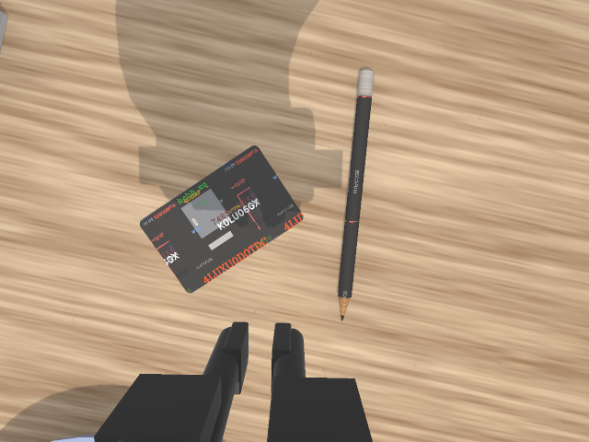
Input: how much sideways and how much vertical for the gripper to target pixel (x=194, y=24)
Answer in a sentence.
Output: The gripper is lined up with pixel (x=194, y=24) once it moves 0.046 meters to the left and 0.141 meters up.
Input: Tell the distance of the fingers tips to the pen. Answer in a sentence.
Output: From the fingertips, the distance to the pen comes to 0.126 meters.
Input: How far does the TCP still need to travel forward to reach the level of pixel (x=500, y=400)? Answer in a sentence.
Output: The along-axis distance from the fingertips to pixel (x=500, y=400) works out to 0.113 meters.
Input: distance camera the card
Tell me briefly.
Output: The card appears at a camera distance of 0.255 meters.
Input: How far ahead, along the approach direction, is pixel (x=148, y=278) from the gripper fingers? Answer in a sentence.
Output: The remaining forward travel before the fingers are even with pixel (x=148, y=278) is 0.112 meters.
